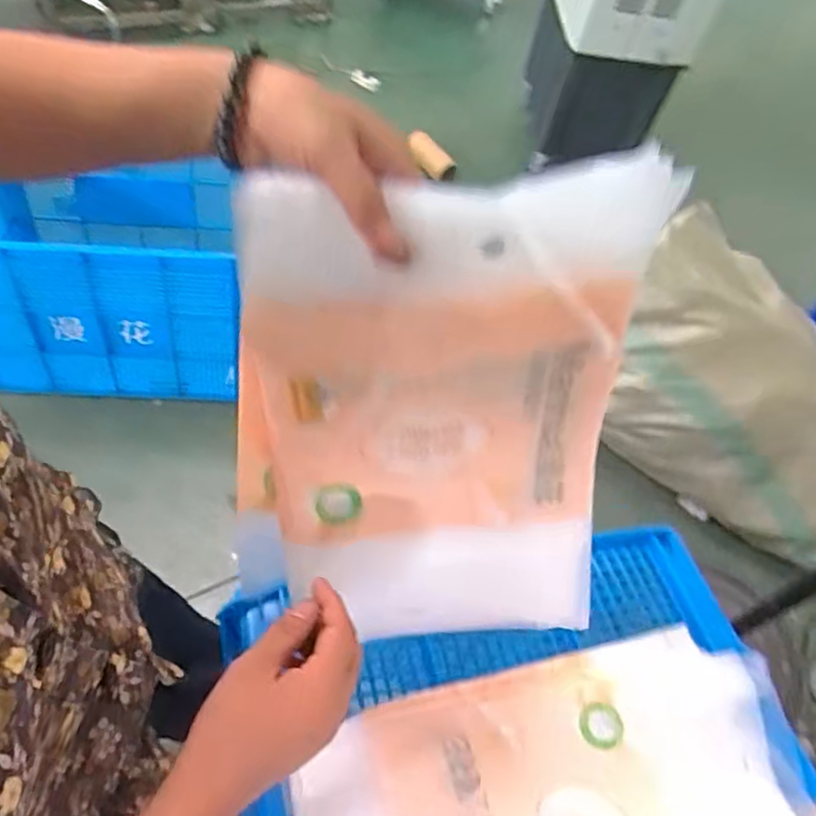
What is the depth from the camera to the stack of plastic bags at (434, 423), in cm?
47.7
